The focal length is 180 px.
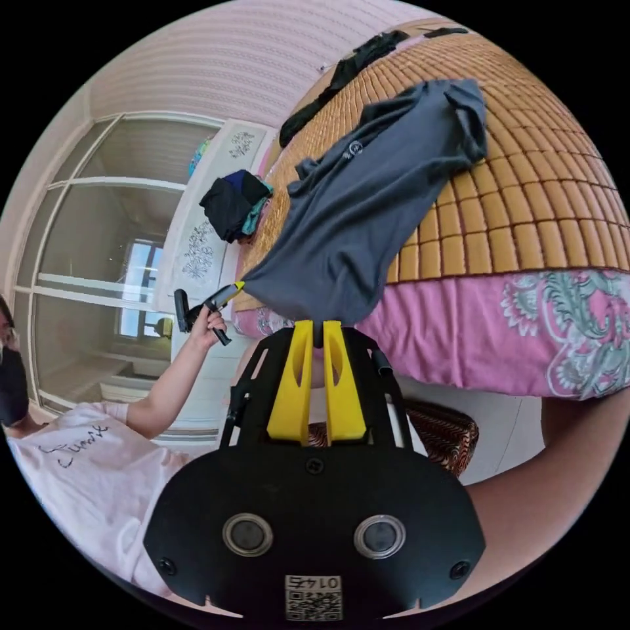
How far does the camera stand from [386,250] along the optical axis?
178mm

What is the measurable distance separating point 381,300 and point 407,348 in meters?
0.058

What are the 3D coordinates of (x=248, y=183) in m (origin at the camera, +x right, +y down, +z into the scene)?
(-0.258, -0.554, 0.599)

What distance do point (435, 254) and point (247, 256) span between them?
0.869m

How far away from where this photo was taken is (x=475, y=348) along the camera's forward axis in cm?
11.0

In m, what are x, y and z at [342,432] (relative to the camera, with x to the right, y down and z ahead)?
(0.011, 0.039, 0.058)

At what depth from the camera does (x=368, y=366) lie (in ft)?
0.270

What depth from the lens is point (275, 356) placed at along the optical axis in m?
0.088

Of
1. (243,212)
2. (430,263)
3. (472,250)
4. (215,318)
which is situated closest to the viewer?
(472,250)

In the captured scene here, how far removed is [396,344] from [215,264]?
1179mm

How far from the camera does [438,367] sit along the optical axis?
14.1 centimetres

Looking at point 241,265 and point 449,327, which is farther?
point 241,265

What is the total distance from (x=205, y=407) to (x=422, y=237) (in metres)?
1.480

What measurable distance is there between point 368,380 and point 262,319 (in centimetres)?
48.6

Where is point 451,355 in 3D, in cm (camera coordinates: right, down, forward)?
(11.6, 2.9, 12.8)

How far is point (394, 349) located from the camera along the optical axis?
0.574ft

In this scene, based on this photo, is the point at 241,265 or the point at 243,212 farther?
the point at 241,265

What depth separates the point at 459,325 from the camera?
121mm

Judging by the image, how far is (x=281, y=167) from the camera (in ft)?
2.189

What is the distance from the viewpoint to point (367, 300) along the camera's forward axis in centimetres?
19.1

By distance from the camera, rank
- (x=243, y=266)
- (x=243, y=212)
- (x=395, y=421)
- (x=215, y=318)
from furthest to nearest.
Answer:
1. (x=243, y=266)
2. (x=243, y=212)
3. (x=215, y=318)
4. (x=395, y=421)

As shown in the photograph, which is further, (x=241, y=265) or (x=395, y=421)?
(x=241, y=265)

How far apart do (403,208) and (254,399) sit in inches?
8.25
